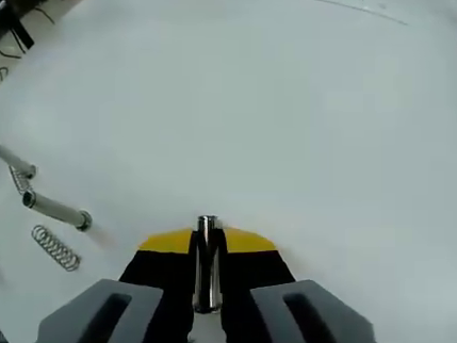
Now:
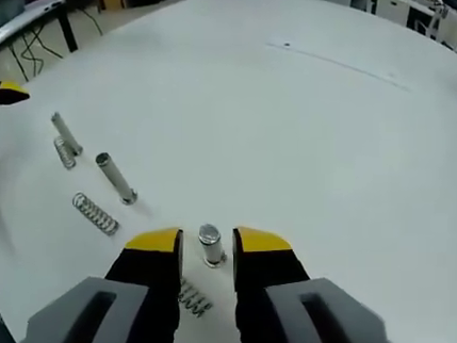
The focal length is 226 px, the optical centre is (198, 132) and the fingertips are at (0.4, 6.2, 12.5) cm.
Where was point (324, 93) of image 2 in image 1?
[306, 35]
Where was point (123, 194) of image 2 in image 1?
[76, 222]
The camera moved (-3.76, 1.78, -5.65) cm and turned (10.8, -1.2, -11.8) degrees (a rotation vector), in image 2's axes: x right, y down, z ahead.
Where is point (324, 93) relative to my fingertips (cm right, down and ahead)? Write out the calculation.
Same point in image 1: (306, 35)
Lens distortion: too large to triangulate
Depth ≈ 27.6 cm
Right of the camera ≈ 17.4 cm
Down from the camera ≈ -5.5 cm
Offset = (right, down, depth) - fingertips = (17.4, -5.5, 27.6) - (0.4, 6.2, 12.5) = (17.0, -11.7, 15.1) cm
If I closed now, would that point be between the fingertips? no
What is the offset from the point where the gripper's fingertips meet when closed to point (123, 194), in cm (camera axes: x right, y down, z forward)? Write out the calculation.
Same point in image 1: (76, 222)
Lens distortion: too large to triangulate
Depth ≈ 18.4 cm
Right of the camera ≈ -6.6 cm
Down from the camera ≈ 5.4 cm
Offset = (right, down, depth) - fingertips = (-6.6, 5.4, 18.4) - (0.4, 6.2, 12.5) = (-7.0, -0.8, 5.9) cm
If I closed now, would that point be between the fingertips? no
